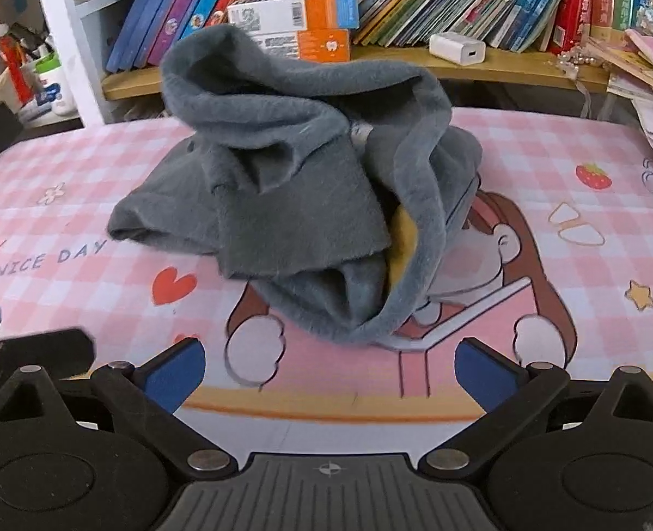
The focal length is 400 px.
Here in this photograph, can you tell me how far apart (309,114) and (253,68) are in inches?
1.70

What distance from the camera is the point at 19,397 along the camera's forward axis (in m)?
0.067

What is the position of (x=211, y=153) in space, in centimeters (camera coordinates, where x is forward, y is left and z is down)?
(22.7, 6.8, -6.5)

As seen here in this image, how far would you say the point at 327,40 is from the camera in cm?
40.0

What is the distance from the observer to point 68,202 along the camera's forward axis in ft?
1.142

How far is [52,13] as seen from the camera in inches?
13.65

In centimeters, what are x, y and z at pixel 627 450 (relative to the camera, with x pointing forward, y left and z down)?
(4.9, -5.0, 3.2)

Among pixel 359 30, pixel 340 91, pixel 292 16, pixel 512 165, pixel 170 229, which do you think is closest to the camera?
pixel 340 91

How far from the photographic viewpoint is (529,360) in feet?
0.656

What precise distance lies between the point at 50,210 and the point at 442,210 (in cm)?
37.5

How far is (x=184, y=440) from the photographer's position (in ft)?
0.204

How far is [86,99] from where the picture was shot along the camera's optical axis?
0.440 m

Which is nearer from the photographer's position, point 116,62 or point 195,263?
point 195,263

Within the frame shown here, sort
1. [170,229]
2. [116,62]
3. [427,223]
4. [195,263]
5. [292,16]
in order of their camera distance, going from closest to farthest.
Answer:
[427,223]
[170,229]
[195,263]
[292,16]
[116,62]

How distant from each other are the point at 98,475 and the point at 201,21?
537mm

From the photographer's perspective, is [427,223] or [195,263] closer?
[427,223]

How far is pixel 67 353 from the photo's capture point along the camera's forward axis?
0.407 ft

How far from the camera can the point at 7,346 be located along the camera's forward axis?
0.101m

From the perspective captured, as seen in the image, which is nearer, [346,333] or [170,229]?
[346,333]

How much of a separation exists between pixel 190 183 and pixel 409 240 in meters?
0.143

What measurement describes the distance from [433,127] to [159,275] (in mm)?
202

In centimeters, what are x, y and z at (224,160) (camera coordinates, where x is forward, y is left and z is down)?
(21.9, 5.8, -5.9)

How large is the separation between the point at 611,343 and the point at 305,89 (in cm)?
22.5
